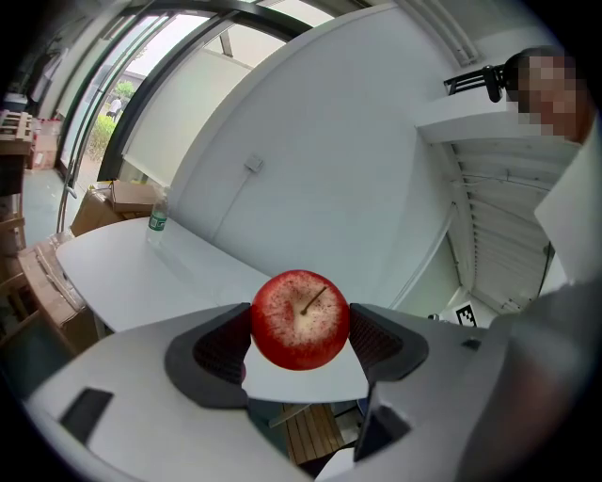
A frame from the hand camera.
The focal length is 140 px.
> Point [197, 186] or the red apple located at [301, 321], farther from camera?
Point [197, 186].
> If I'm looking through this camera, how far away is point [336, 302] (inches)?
Roughly 3.5in.
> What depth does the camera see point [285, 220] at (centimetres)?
Roughly 82.7cm.
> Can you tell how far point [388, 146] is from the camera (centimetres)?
Roughly 83.4cm.
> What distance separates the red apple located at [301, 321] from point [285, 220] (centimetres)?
Roughly 77.0cm.
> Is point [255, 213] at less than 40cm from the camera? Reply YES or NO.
NO.
